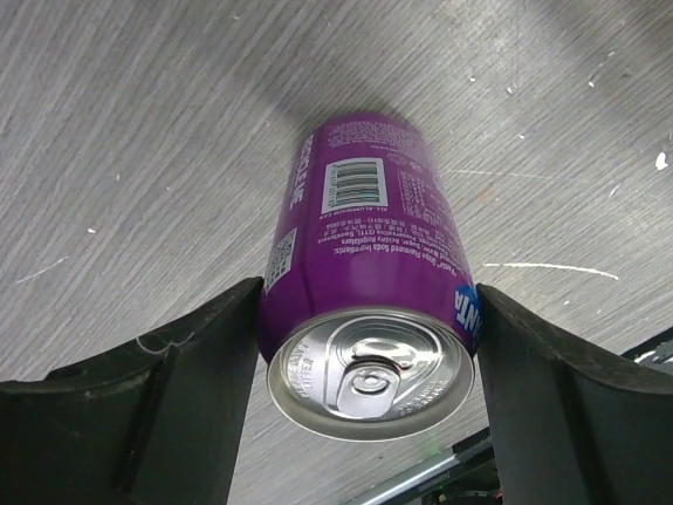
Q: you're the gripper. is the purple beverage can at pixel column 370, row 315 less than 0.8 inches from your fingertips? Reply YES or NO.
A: NO
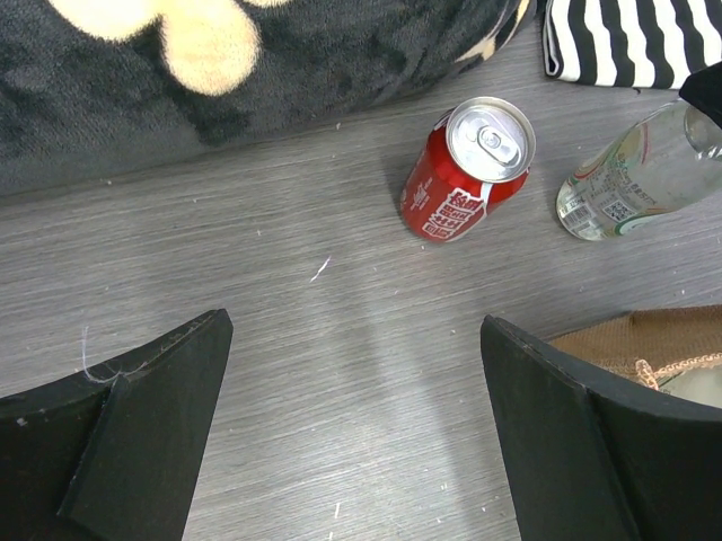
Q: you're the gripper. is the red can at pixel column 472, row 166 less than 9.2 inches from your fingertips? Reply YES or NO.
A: YES
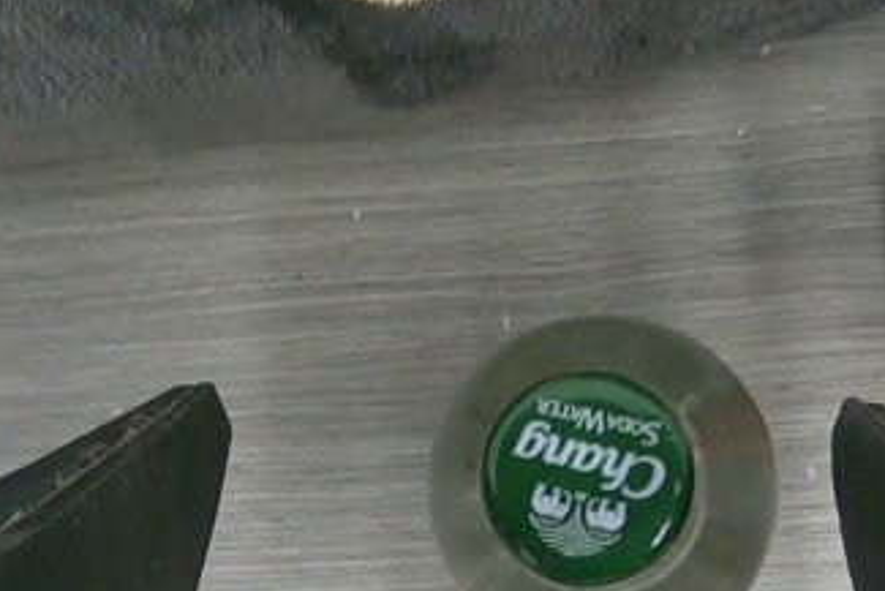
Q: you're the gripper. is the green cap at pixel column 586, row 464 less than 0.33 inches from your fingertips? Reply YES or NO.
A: NO
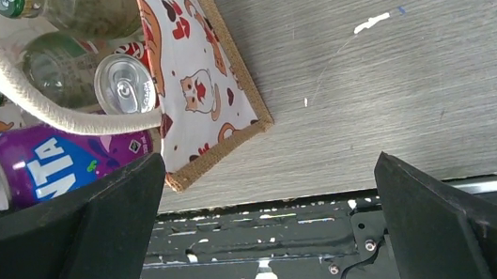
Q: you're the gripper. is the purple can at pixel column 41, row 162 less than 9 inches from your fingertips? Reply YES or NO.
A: YES
